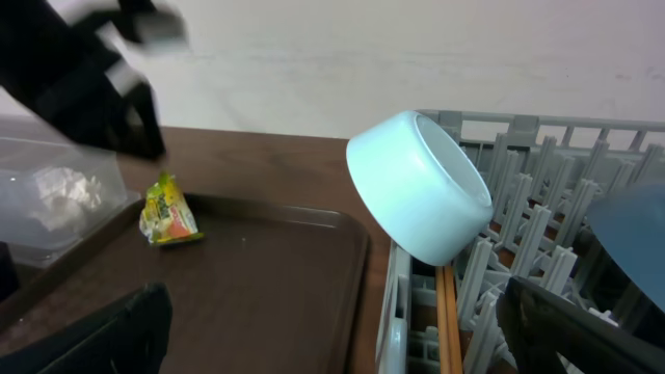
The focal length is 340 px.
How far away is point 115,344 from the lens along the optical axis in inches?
2.86

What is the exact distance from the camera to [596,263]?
279 millimetres

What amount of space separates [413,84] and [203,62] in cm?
37.6

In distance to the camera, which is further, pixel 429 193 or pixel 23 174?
pixel 23 174

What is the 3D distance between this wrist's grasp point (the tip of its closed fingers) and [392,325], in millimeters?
80

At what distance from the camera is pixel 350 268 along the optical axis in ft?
1.099

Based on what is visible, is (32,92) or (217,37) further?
(217,37)

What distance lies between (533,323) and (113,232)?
425 millimetres

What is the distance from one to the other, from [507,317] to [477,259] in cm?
14.5

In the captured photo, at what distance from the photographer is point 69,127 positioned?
23.3 cm

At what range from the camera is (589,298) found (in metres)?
0.280

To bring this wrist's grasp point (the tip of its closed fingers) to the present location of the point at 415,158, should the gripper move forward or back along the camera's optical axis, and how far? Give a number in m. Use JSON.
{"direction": "forward", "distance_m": 0.103}

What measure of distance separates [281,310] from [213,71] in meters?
0.483

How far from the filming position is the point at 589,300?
27.8 cm

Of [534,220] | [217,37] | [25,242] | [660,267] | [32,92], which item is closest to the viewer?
[660,267]

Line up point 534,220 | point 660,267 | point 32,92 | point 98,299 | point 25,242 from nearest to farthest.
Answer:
point 660,267, point 32,92, point 534,220, point 98,299, point 25,242

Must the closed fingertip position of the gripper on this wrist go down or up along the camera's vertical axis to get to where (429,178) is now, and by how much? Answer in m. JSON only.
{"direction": "up", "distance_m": 0.039}

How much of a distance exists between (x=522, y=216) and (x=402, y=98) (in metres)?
0.296

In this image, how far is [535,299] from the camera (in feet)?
0.265

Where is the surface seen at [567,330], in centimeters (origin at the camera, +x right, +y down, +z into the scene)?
(5.0, 3.0, 7.0)

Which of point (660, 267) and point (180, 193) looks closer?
point (660, 267)

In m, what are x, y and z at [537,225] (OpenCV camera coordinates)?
(0.170, 0.033, 0.274)

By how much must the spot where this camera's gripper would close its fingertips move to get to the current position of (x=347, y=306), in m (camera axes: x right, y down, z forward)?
(0.016, 0.071, 0.198)

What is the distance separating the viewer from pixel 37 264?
0.344 metres

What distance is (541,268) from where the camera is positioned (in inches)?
11.98

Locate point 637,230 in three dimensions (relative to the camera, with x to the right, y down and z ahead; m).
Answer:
(0.191, 0.028, 0.207)

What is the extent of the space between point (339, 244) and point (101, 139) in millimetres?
236
